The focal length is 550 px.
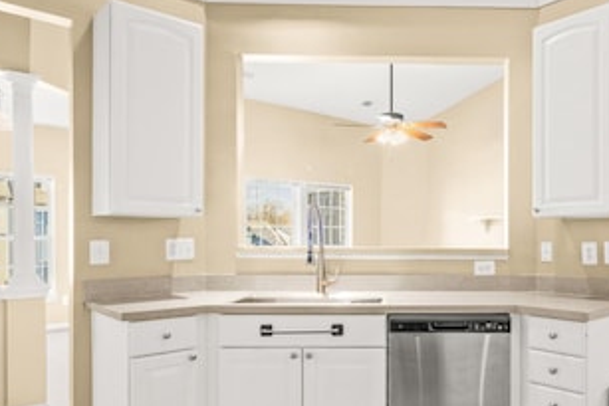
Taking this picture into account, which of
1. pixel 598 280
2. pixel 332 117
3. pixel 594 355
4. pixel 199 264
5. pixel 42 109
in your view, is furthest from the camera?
pixel 332 117

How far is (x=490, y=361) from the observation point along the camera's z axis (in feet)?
8.01

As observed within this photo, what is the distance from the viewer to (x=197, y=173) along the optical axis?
122 inches

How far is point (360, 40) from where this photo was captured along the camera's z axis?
323cm

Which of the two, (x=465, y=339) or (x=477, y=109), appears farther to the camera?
(x=477, y=109)

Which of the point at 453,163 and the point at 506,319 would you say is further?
the point at 453,163

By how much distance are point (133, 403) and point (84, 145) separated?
1309 millimetres

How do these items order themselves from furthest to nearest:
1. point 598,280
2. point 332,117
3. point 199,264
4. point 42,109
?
point 332,117
point 42,109
point 199,264
point 598,280

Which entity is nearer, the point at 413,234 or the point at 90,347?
the point at 90,347

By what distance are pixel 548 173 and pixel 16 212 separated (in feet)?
11.1

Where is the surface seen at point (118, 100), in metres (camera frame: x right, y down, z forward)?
(-0.86, -0.49, 2.94)

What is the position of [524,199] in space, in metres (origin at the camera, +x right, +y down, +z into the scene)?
(1.28, -0.02, 3.02)

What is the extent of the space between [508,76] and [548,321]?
150 centimetres

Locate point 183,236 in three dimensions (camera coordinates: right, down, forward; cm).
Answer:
(-64, 20, 328)

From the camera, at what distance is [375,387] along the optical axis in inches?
101

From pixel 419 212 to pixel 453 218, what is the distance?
2.20ft

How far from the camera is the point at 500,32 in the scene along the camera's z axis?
309 centimetres

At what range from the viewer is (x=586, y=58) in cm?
256

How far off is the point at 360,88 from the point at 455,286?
398 centimetres

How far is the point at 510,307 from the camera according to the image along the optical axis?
244 cm

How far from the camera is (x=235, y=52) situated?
11.0 feet

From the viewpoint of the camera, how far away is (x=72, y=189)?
3034mm

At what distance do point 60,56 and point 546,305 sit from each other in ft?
12.0
